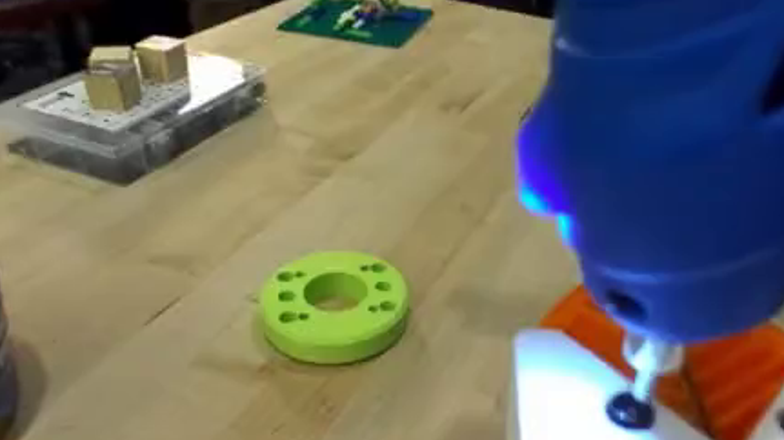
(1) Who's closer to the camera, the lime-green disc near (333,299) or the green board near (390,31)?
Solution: That's the lime-green disc.
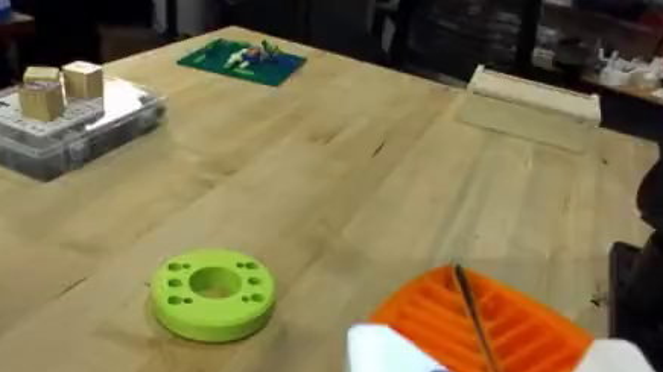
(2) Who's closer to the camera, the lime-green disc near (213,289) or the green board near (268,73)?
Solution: That's the lime-green disc.
